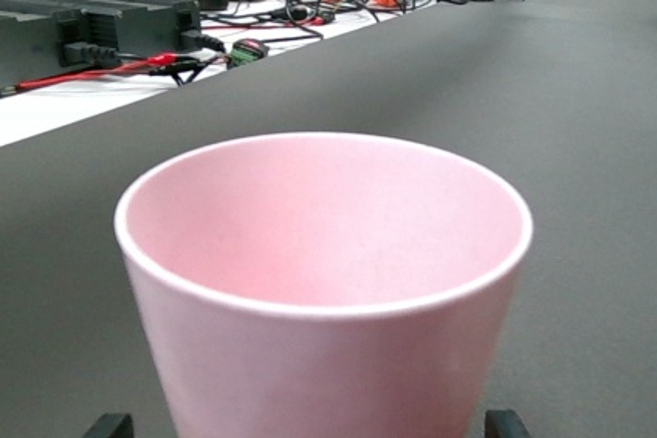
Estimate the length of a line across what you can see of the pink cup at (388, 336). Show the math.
Actual size ~ 6.4 cm
Endpoints: (167, 401), (509, 301)
Apparent size = sqrt((509 - 167)**2 + (401 - 301)**2) = 356 px
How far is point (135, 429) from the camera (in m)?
0.168
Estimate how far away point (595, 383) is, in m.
0.193
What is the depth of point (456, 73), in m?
0.606
